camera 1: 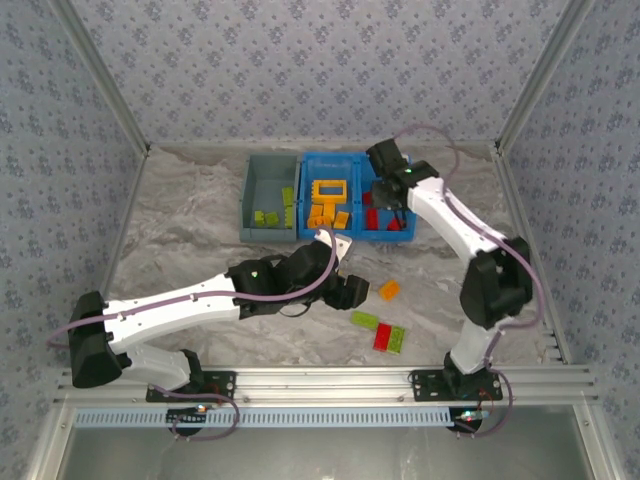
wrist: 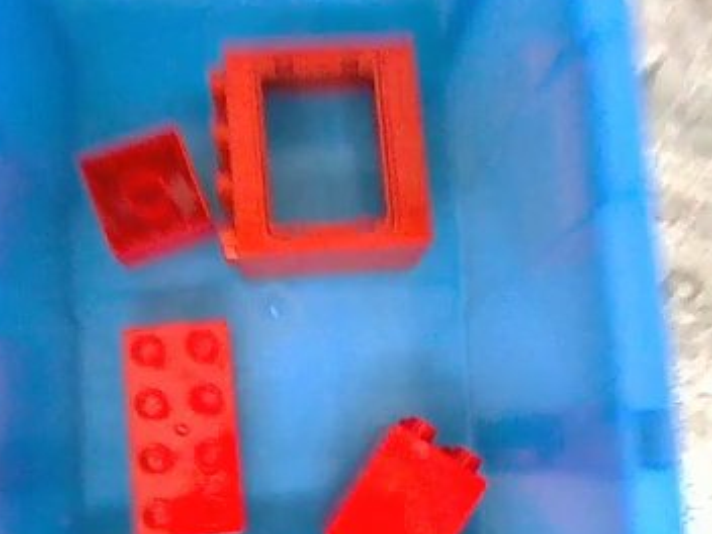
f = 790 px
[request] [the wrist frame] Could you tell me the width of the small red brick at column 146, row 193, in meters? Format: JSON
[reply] {"answer_m": 0.031}
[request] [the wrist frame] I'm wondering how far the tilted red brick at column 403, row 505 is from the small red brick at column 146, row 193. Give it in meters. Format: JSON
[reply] {"answer_m": 0.120}
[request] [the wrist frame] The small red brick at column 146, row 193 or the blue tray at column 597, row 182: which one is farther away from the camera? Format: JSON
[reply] {"answer": "small red brick"}
